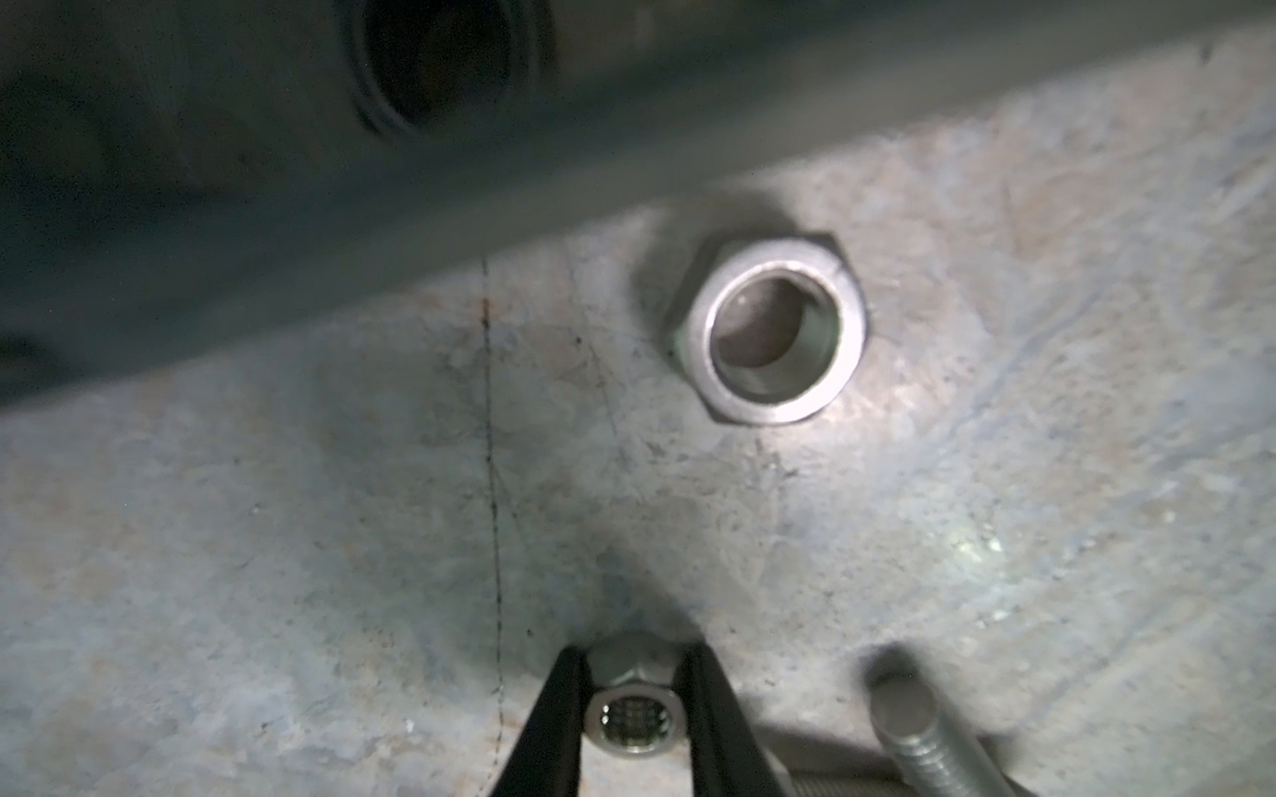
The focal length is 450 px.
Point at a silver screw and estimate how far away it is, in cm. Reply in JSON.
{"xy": [937, 754], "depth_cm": 8.4}
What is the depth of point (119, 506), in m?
0.083
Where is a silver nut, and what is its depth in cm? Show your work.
Pixel: (808, 363)
Opposite edges: (673, 342), (865, 321)
Apparent span = √((865 − 673)² + (342 − 321)²) = 193 px
Real span ≈ 2.4 cm
Depth = focal length × real span / apparent span = 450 × 2.4 / 193 = 5.6 cm
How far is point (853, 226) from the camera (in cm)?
6.4
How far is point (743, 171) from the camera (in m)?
0.062
